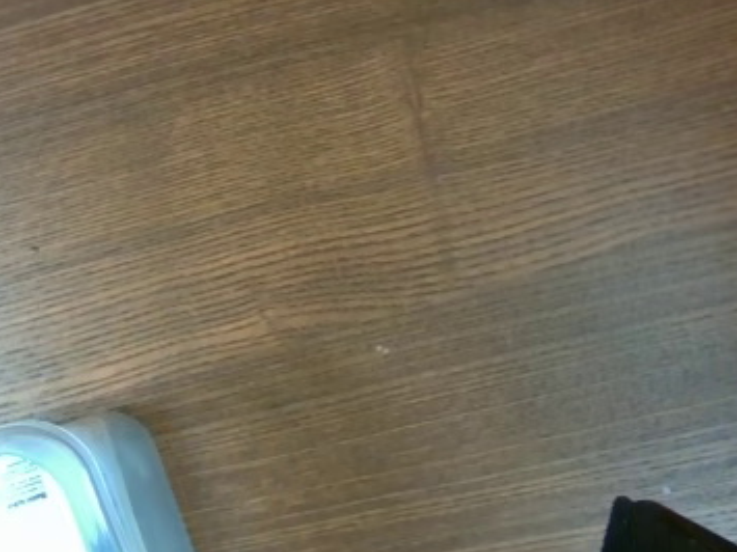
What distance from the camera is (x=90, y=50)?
258 mm

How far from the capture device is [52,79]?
10.07 inches

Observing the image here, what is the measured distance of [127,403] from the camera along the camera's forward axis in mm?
253

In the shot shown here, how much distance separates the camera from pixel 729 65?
0.279 meters

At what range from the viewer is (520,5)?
27.3 cm

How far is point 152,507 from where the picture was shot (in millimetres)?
237

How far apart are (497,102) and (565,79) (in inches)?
1.12

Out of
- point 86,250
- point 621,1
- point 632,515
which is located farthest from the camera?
point 621,1

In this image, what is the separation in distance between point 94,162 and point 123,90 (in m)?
0.031

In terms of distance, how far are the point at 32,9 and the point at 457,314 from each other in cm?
20.8

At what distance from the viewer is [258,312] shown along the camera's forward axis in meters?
0.258

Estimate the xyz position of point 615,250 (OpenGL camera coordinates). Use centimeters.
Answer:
(9.5, 1.0, -27.1)

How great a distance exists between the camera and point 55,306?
9.91 inches

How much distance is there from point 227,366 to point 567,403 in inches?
5.18

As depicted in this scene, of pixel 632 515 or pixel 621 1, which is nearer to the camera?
pixel 632 515

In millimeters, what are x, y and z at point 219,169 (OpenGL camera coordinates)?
(-59, 42, -260)

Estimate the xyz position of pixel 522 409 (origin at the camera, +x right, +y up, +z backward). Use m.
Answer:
(0.058, -0.051, -0.265)

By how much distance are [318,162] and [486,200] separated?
0.067m

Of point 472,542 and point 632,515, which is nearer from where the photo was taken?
point 632,515

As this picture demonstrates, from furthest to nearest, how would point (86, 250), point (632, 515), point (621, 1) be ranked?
point (621, 1) → point (86, 250) → point (632, 515)

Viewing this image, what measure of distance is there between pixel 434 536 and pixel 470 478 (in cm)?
2.6

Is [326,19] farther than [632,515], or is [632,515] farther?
[326,19]

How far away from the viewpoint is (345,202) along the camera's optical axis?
0.263 metres
